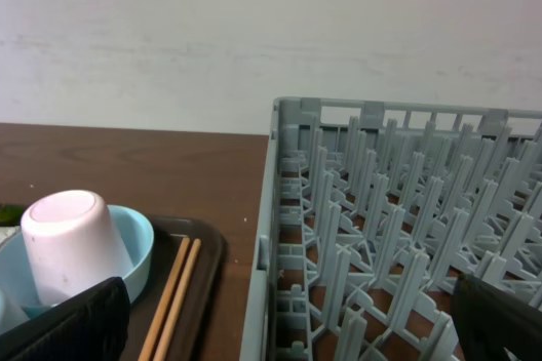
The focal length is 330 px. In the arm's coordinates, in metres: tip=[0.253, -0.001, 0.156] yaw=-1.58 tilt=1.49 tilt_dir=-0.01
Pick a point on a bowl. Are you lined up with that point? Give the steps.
Bowl: pixel (8, 272)
Going straight down, the gripper lands: below the picture
Gap right in the picture ≈ -0.217 m
Gap up in the picture ≈ 0.129 m
Picture right, in the arm's axes = (cos(yaw), sin(yaw)) = (cos(-1.58), sin(-1.58)) = (-0.009, -1.000)
Picture up, in the arm's axes = (-sin(yaw), cos(yaw)) = (1.000, -0.009)
Move = gap right × picture right + gap up × picture up = -0.217 × (-0.009, -1.000) + 0.129 × (1.000, -0.009) = (0.131, 0.216) m
Goal = tip + move = (0.253, -0.001) + (0.131, 0.216) = (0.384, 0.215) m
Length of the move = √(0.131² + 0.216²) = 0.253 m
Lined up (within 0.02 m)? 0.253 ≥ 0.02, so no
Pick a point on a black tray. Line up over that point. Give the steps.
Black tray: pixel (175, 229)
Going straight down, the gripper lands: below the picture
Gap right in the picture ≈ -0.116 m
Gap up in the picture ≈ 0.229 m
Picture right, in the arm's axes = (cos(yaw), sin(yaw)) = (cos(-1.58), sin(-1.58)) = (-0.009, -1.000)
Picture up, in the arm's axes = (-sin(yaw), cos(yaw)) = (1.000, -0.009)
Move = gap right × picture right + gap up × picture up = -0.116 × (-0.009, -1.000) + 0.229 × (1.000, -0.009) = (0.230, 0.114) m
Goal = tip + move = (0.253, -0.001) + (0.230, 0.114) = (0.483, 0.113) m
Length of the move = √(0.230² + 0.114²) = 0.257 m
Lined up before the move (within 0.02 m)? 0.257 ≥ 0.02, so no
